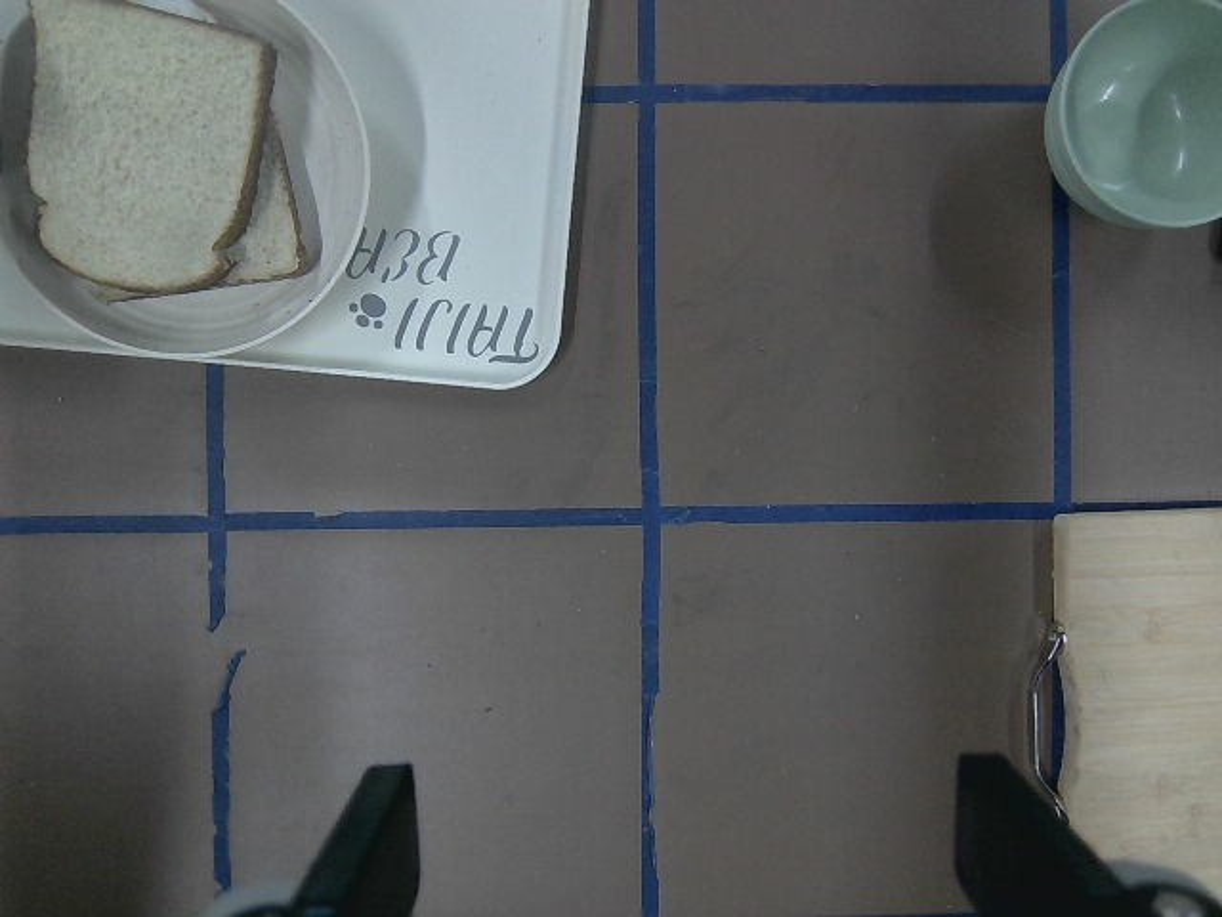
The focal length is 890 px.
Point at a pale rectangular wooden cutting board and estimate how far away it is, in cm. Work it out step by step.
Pixel: (1138, 574)
Edge pixels: (1137, 512), (1137, 860)
Size in pixels = 860 - 512 = 348 px
True size ~ 19.6 cm
Depth = focal length * true size / size in pixels = 890 * 19.6 / 348 = 50.1 cm
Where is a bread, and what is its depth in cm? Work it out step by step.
Pixel: (149, 100)
Edge pixels: (29, 145), (262, 148)
Size in pixels = sqrt((262 - 29)**2 + (148 - 145)**2) = 233 px
True size ~ 12.1 cm
Depth = focal length * true size / size in pixels = 890 * 12.1 / 233 = 46.2 cm
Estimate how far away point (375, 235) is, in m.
0.495
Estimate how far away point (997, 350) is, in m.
0.502
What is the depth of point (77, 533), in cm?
49.3
